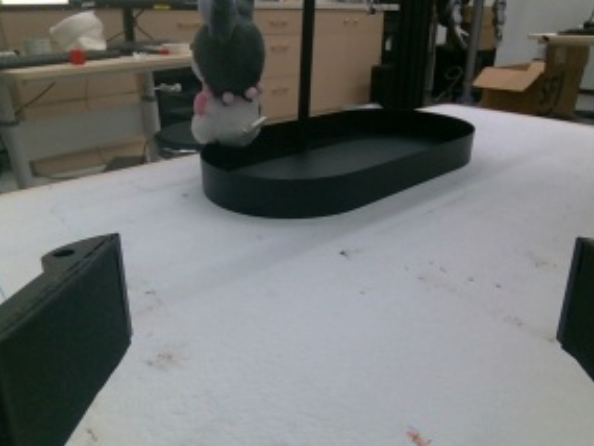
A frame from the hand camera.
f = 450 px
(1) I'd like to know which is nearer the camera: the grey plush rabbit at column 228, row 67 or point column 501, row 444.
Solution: Closer: point column 501, row 444
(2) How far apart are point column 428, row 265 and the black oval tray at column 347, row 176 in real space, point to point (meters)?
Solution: Roughly 0.093m in a straight line.
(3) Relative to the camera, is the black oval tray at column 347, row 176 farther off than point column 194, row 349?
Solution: Yes
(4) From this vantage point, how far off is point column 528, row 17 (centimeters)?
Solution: It's about 339.6cm away.
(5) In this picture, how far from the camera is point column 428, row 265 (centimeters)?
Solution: About 26.6cm.
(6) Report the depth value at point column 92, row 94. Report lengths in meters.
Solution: It's about 2.105m away.
